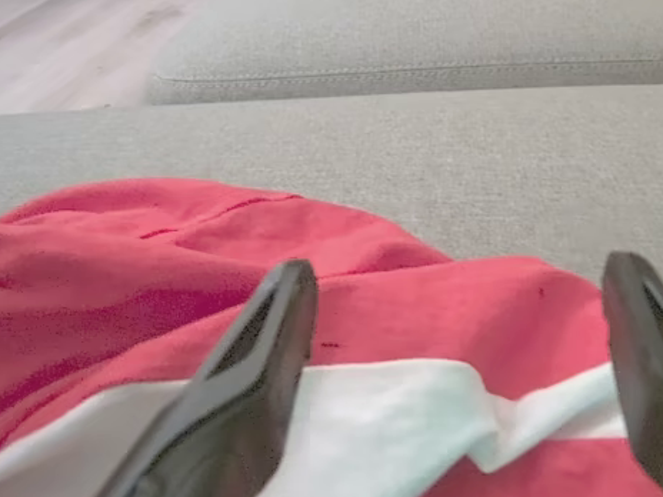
How far is the spot at pixel 287,93 from where the picture was taken in cm? A rough figure will do. Digits only.
Answer: 62
What distance is the garment near 133,396 from the camera at in cm? A rough figure will do. Digits only.
Answer: 17
What's the as-the-crow-flies distance from the spot at pixel 475,404 to the spot at pixel 287,93 in cm? A rough figure will do. Digits only.
Answer: 49
